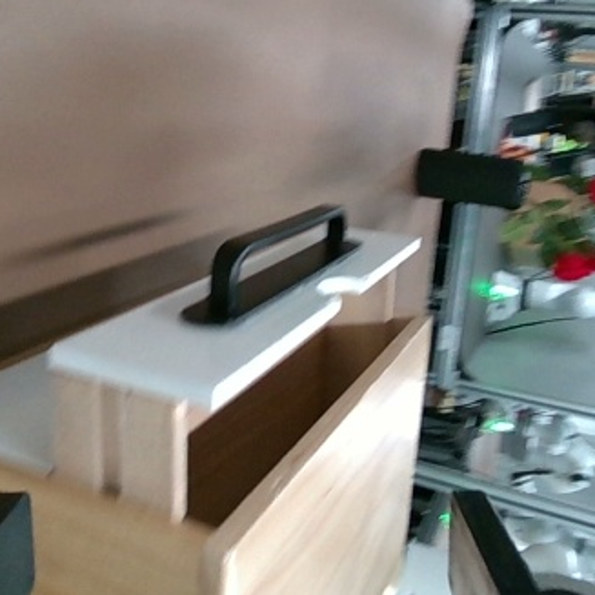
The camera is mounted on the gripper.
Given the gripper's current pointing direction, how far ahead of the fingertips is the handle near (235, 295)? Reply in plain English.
In the gripper's forward direction, the gap from the tips to the handle near (235, 295) measures 19.3cm.
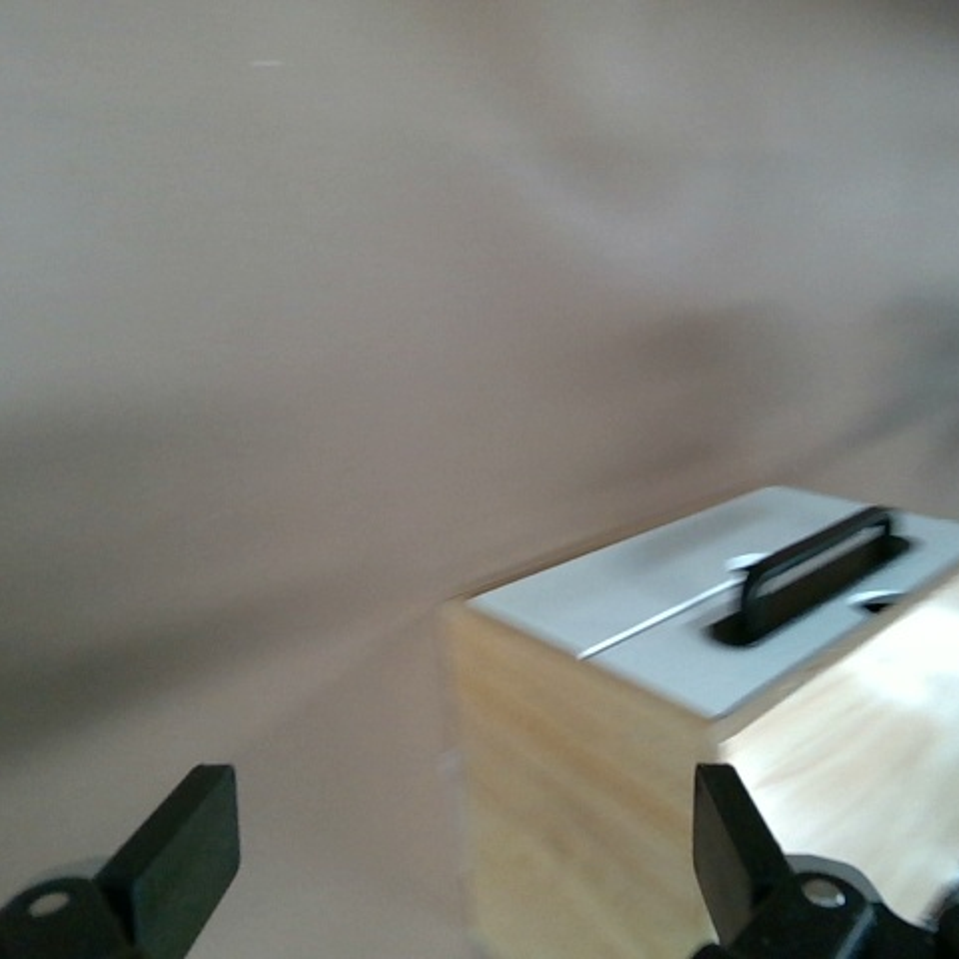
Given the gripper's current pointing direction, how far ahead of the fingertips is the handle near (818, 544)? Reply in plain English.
In the gripper's forward direction, the gap from the tips to the handle near (818, 544) measures 27.5cm.
